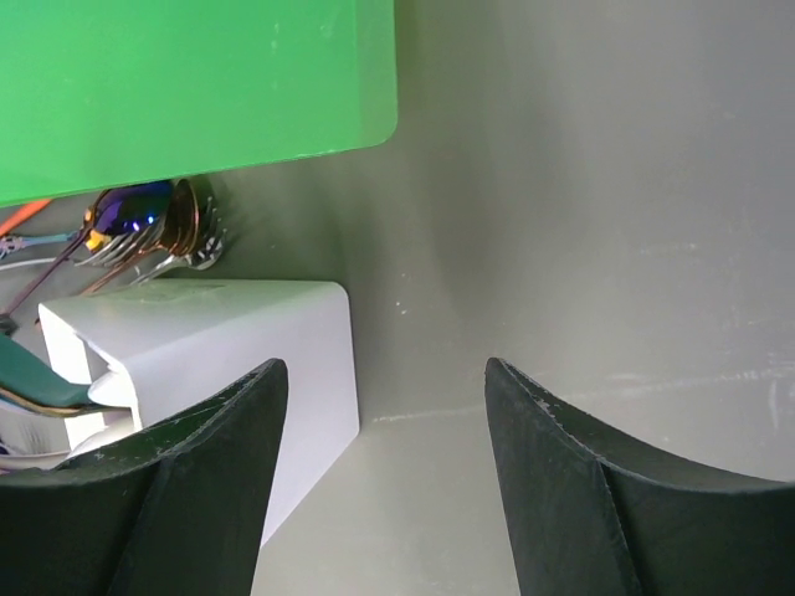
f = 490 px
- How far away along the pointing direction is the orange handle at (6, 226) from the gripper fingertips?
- Estimated 18.4 centimeters.
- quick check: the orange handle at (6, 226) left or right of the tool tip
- Left, I think.
